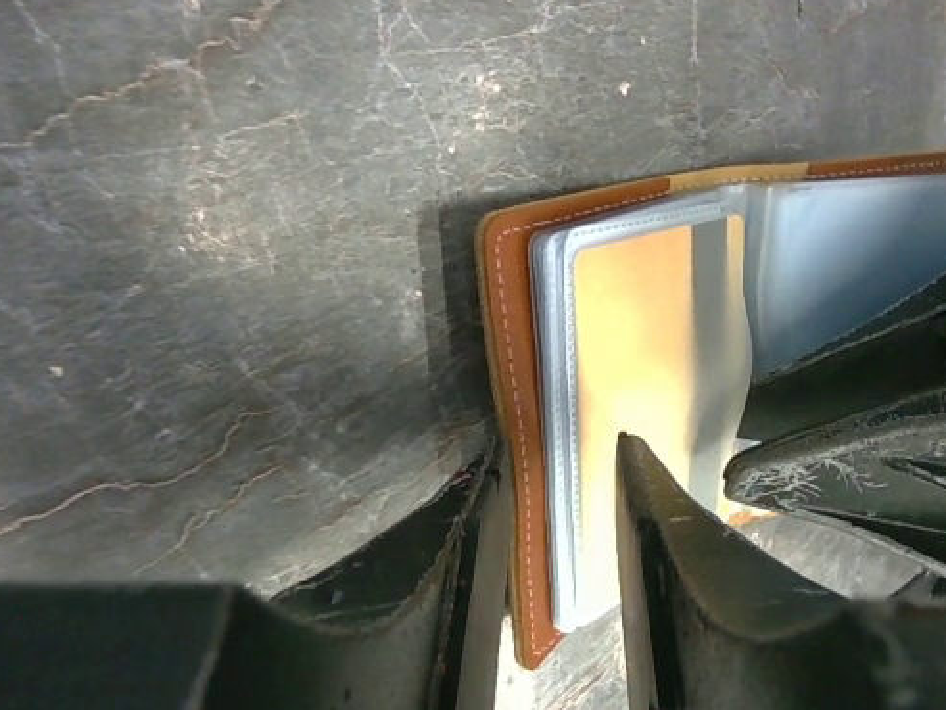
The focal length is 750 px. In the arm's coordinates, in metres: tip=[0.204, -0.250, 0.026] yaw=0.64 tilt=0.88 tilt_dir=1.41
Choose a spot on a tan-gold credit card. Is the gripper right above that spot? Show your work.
Tan-gold credit card: pixel (647, 340)
Spot straight below the gripper: (542, 450)
Error right in the image ≈ 0.027 m
Error up in the image ≈ 0.020 m
Image right, in the arm's axes = (cos(yaw), sin(yaw)) = (cos(0.64), sin(0.64)) = (0.802, 0.597)
Image up, in the arm's axes = (-sin(yaw), cos(yaw)) = (-0.597, 0.802)
Move = error right · image right + error up · image up = 0.027 · (0.802, 0.597) + 0.020 · (-0.597, 0.802) = (0.010, 0.032) m
New position = tip + move = (0.204, -0.250) + (0.010, 0.032) = (0.214, -0.218) m
Distance to move = √(0.010² + 0.032²) = 0.034 m
Lined up (within 0.02 m)? 0.034 ≥ 0.02, so no
